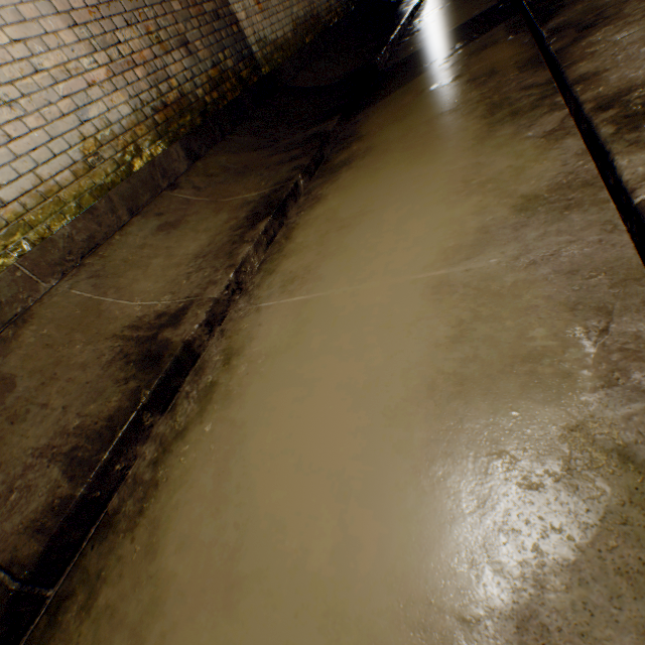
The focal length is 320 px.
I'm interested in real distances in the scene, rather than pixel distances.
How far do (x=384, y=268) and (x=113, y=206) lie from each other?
2.46 meters

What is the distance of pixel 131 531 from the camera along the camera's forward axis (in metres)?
1.06

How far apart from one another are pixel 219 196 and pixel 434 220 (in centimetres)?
212

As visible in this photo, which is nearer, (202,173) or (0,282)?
(0,282)

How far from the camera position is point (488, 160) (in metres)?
1.57

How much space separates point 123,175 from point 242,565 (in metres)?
3.19

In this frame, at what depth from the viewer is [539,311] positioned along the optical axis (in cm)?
90

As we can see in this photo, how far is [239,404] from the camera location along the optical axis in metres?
1.23

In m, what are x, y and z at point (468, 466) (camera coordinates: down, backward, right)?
(0.32, -0.73, 0.33)

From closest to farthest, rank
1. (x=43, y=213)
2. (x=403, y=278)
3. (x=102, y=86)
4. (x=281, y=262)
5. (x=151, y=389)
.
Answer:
(x=403, y=278)
(x=151, y=389)
(x=281, y=262)
(x=43, y=213)
(x=102, y=86)

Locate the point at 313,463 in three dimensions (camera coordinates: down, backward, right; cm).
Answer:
(40, -91, -2)

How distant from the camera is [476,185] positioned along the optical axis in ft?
4.82

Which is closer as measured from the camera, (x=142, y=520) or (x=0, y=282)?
(x=142, y=520)

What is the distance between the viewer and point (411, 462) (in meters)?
0.79

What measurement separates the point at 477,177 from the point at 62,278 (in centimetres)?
268

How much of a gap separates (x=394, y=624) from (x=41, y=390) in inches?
76.3

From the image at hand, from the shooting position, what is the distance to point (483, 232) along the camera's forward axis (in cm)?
123

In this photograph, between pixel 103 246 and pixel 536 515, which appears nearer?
pixel 536 515

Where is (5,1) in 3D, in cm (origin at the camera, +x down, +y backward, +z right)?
(-225, -226, -222)

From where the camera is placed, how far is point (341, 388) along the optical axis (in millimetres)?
1048

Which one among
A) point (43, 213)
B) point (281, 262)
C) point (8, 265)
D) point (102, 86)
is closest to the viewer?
point (281, 262)

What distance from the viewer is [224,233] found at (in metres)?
2.33

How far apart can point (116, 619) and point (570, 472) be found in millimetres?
1195
